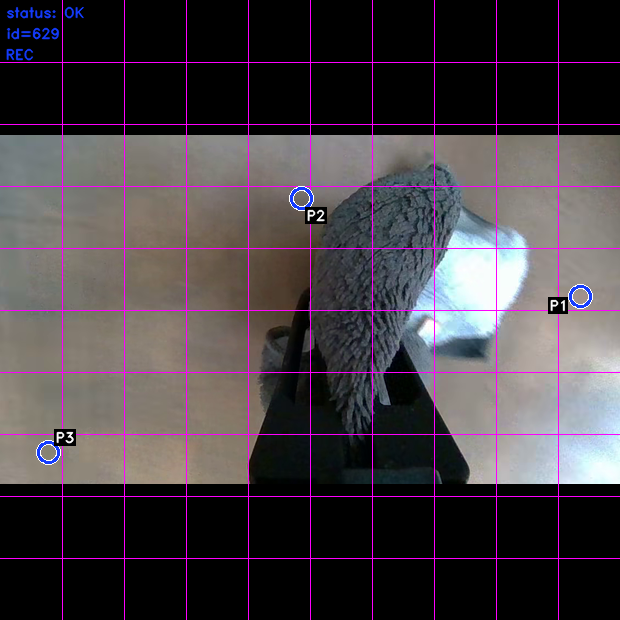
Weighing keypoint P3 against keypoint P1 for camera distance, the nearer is keypoint P3.
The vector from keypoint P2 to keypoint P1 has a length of 26.3 centimeters.
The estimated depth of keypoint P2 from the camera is 17.7 centimeters.
